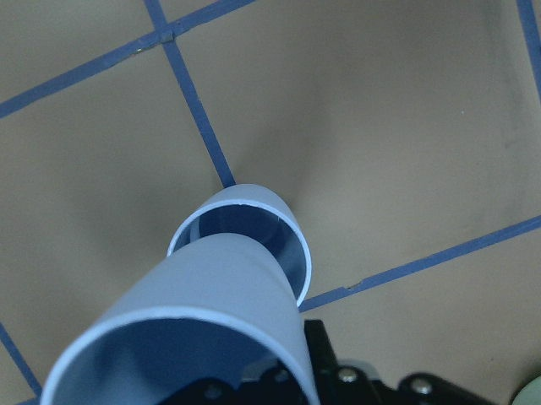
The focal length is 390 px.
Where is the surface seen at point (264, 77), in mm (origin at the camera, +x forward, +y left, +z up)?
(286, 6, 91)

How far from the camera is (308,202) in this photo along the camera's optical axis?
1.010ft

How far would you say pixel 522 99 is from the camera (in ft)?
0.937

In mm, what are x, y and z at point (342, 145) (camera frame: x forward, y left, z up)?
(296, -53, 43)

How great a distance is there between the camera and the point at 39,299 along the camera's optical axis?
0.334 metres

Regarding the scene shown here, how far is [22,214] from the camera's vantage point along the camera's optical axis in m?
0.315

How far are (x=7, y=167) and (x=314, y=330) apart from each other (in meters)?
0.284

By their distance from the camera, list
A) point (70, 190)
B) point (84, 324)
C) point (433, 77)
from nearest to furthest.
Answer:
point (433, 77)
point (70, 190)
point (84, 324)

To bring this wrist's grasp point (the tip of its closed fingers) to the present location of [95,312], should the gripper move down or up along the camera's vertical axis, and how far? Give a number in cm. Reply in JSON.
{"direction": "down", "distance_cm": 3.6}

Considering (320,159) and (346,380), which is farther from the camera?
(320,159)

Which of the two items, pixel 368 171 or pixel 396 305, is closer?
pixel 368 171

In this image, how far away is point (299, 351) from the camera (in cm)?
12.3

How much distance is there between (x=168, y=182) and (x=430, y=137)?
20.2 cm

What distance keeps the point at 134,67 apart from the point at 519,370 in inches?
15.90

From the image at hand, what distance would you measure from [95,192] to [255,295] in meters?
0.227

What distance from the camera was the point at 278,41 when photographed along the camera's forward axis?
28.0 centimetres

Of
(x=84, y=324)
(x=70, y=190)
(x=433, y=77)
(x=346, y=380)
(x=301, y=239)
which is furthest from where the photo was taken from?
(x=84, y=324)

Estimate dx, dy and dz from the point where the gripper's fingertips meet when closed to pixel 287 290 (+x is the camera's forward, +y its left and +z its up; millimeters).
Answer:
(4, 5, 21)

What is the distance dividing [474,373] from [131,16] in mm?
400

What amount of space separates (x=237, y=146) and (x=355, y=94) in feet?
0.311

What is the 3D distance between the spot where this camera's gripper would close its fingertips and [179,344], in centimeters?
5.7

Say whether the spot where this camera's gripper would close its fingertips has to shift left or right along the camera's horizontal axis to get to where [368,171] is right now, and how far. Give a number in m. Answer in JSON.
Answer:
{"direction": "right", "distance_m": 0.062}

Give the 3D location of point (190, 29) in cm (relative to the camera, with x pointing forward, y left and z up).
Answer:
(27.9, 5.8, 12.3)

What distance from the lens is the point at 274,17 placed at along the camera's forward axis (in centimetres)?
27.6

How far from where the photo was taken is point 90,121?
0.296 metres

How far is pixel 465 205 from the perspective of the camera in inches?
12.03

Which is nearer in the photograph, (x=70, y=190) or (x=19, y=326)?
(x=70, y=190)
